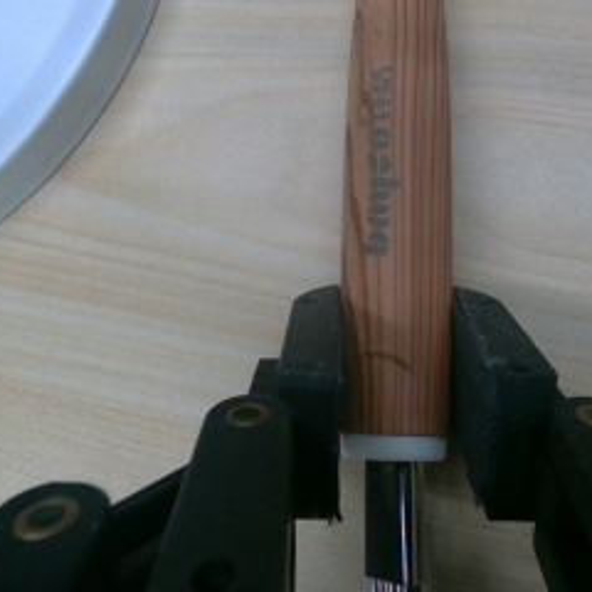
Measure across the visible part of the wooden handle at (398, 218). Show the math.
Physical span ≈ 1.7 cm
Endpoints: (344, 218), (450, 218)
Apparent span = 450 − 344 = 106 px
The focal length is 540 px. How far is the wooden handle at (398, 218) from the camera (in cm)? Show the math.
Distance from the camera = focal length × physical span ÷ apparent span = 540 × 1.7 ÷ 106 = 8.7 cm
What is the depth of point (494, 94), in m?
0.12
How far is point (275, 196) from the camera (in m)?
0.12
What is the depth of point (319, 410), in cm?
6.9
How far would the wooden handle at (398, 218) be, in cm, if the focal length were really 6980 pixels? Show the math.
Distance from the camera = focal length × physical span ÷ apparent span = 6980 × 1.7 ÷ 106 = 111.9 cm
